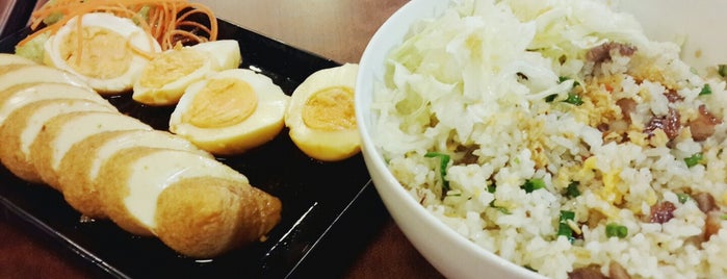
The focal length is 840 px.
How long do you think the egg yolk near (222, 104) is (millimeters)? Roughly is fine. 33
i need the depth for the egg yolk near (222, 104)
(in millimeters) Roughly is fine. 367
